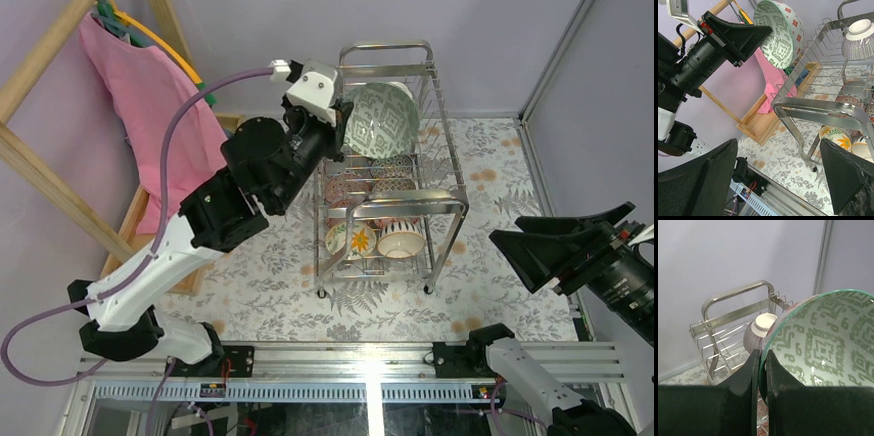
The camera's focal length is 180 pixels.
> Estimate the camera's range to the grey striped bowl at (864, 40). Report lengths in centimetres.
40.5 cm
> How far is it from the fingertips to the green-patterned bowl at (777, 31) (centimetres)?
26.0 cm
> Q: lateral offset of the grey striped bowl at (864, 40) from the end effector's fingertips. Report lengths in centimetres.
right 19.8 cm
